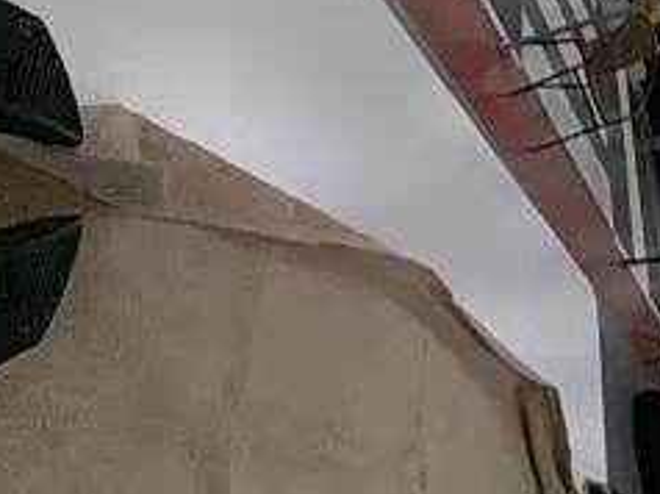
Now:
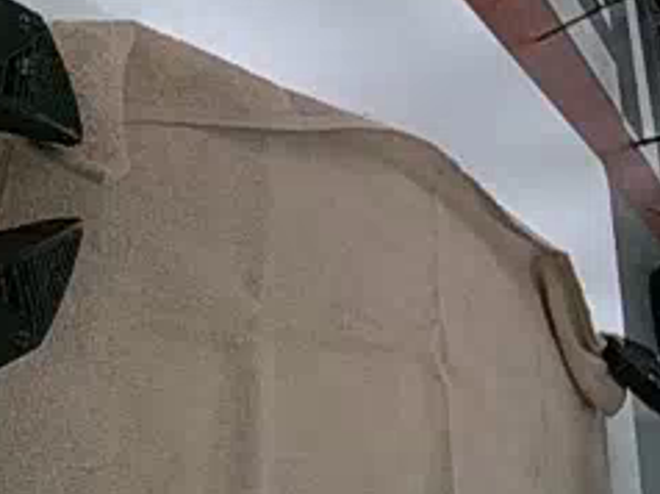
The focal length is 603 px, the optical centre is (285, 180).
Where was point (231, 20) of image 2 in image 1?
[245, 124]
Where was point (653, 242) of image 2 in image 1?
[638, 366]
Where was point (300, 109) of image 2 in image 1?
[300, 220]
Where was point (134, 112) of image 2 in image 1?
[138, 204]
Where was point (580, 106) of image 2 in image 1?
[574, 220]
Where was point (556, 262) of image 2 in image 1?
[542, 395]
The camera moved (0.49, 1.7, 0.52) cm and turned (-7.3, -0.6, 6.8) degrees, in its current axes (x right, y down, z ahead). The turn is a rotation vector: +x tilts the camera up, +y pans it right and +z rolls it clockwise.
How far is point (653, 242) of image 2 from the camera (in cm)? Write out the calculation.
Match in image 1: (638, 366)
Lens distortion: small
With the camera's turn undone = (638, 366) rotated by (7.3, 0.6, -6.8) degrees = (652, 244)
Shift in y = 244 - 242 = 2 px, too small to triangulate
Estimated depth: about 528.9 cm
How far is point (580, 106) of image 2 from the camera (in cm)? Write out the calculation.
Match in image 1: (574, 220)
Lens distortion: small
With the camera's turn undone = (574, 220) rotated by (7.3, 0.6, -6.8) degrees = (581, 108)
Shift in y = 108 - 106 = 2 px, too small to triangulate
Estimated depth: about 414.8 cm
